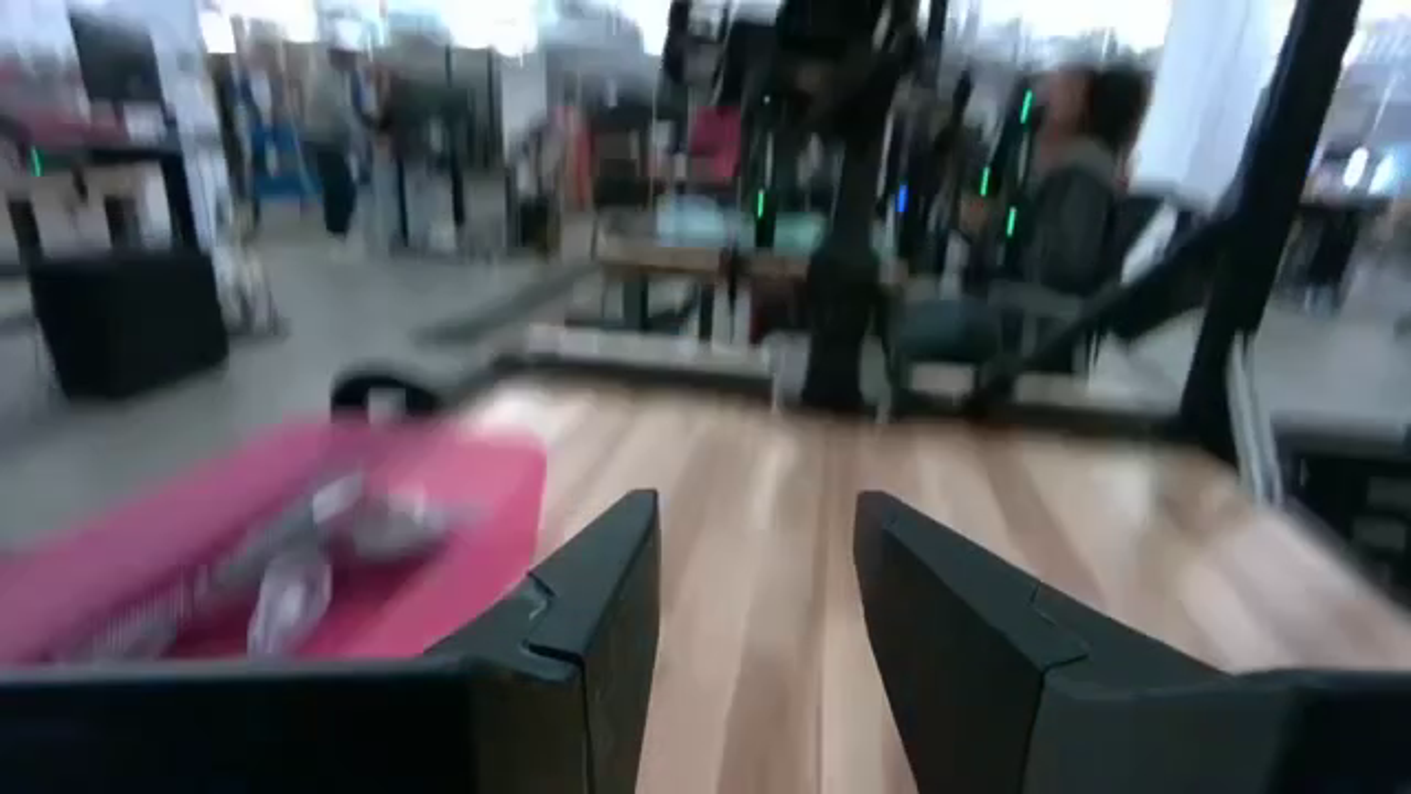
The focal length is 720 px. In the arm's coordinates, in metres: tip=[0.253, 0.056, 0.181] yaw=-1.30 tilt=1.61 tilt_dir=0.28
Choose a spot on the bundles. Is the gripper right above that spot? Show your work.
Bundles: at (294, 596)
Going straight down, the gripper lands: below the image
Gap right in the image ~ -0.212 m
Gap up in the image ~ 0.207 m
Image right, in the arm's axes = (cos(yaw), sin(yaw)) = (cos(-1.30), sin(-1.30)) = (0.267, -0.964)
Image up, in the arm's axes = (-sin(yaw), cos(yaw)) = (0.964, 0.267)
Move = gap right * image right + gap up * image up = -0.212 * (0.267, -0.964) + 0.207 * (0.964, 0.267) = (0.143, 0.260) m
Goal = tip + move = (0.253, 0.056) + (0.143, 0.260) = (0.396, 0.316) m
Length of the move = sqrt(0.143**2 + 0.260**2) = 0.297 m
Lined up (within 0.02 m)? 0.297 >= 0.02, so no
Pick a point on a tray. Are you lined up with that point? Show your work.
Tray: at (475, 479)
Going straight down, the gripper lands: below the image
Gap right in the image ~ -0.162 m
Gap up in the image ~ 0.336 m
Image right, in the arm's axes = (cos(yaw), sin(yaw)) = (cos(-1.30), sin(-1.30)) = (0.267, -0.964)
Image up, in the arm's axes = (-sin(yaw), cos(yaw)) = (0.964, 0.267)
Move = gap right * image right + gap up * image up = -0.162 * (0.267, -0.964) + 0.336 * (0.964, 0.267) = (0.281, 0.246) m
Goal = tip + move = (0.253, 0.056) + (0.281, 0.246) = (0.534, 0.302) m
Length of the move = sqrt(0.281**2 + 0.246**2) = 0.373 m
Lined up (within 0.02 m)? 0.373 >= 0.02, so no
